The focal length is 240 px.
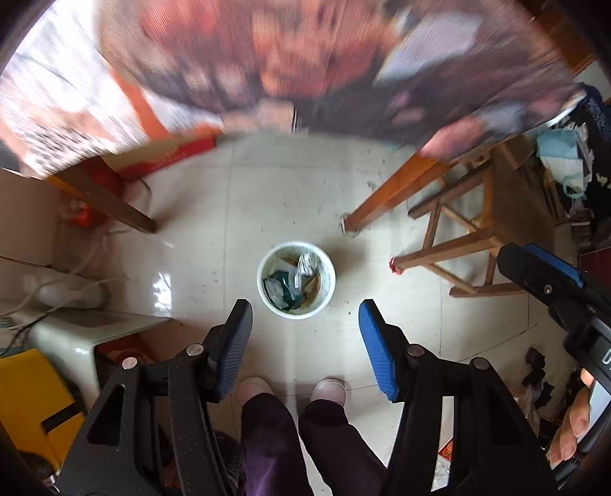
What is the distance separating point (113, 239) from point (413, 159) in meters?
0.933

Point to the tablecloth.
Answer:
[68, 126]

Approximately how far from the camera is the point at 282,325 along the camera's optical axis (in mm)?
687

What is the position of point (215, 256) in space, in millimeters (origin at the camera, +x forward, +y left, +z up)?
(695, 284, -33)

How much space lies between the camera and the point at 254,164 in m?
0.773

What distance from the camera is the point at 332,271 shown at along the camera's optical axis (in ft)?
1.832

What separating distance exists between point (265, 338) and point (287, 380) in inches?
6.20

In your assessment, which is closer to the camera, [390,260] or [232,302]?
[232,302]

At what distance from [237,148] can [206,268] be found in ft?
1.440

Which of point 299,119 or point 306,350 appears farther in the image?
point 306,350

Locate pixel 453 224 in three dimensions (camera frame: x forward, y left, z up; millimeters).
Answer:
(858, -628, 92)

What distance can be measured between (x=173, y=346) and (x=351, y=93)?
31.07 inches

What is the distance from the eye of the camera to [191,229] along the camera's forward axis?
0.698 metres

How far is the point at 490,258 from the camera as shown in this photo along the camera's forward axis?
2.195 ft

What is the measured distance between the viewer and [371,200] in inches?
21.65

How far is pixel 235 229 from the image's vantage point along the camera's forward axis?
28.39 inches

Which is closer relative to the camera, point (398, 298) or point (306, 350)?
point (306, 350)

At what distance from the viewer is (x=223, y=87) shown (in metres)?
0.148
